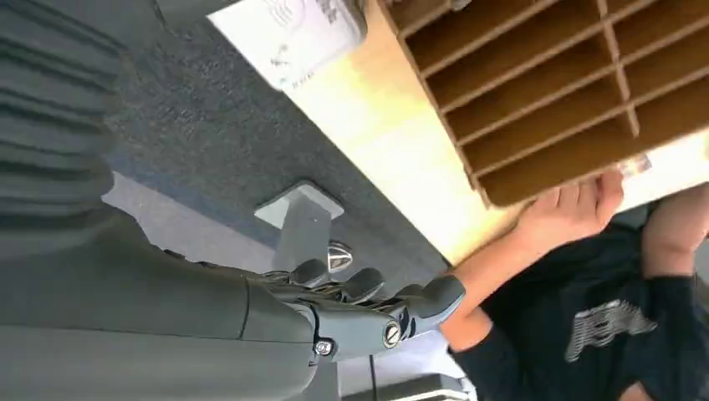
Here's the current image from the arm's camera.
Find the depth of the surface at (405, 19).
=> 21.2 centimeters
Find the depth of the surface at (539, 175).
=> 25.1 centimeters
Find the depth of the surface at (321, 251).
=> 133.9 centimeters
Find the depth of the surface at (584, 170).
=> 23.7 centimeters
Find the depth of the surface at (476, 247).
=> 59.9 centimeters
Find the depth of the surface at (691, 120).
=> 21.5 centimeters
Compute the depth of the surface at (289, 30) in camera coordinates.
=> 25.3 centimeters
